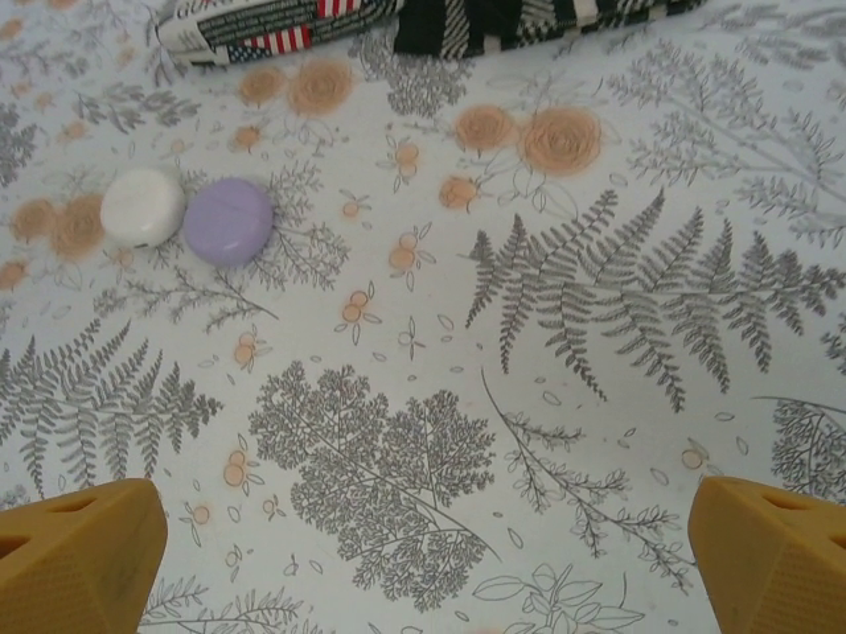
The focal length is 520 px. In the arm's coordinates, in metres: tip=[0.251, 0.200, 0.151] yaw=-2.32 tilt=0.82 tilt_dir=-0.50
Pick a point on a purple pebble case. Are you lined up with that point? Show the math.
Purple pebble case: pixel (228, 221)
Where the gripper would land if lowered vertically: (511, 499)
Error right in the picture ≈ -0.137 m
Error up in the picture ≈ 0.138 m
Picture right, in the arm's axes = (cos(yaw), sin(yaw)) = (cos(-2.32), sin(-2.32)) = (-0.681, -0.732)
Picture up, in the arm's axes = (-sin(yaw), cos(yaw)) = (0.732, -0.681)
Move = error right × picture right + error up × picture up = -0.137 × (-0.681, -0.732) + 0.138 × (0.732, -0.681) = (0.194, 0.006) m
New position = tip + move = (0.251, 0.200) + (0.194, 0.006) = (0.445, 0.206) m
Distance to move = √(0.194² + 0.006²) = 0.194 m
Lined up (within 0.02 m)? 0.194 ≥ 0.02, so no
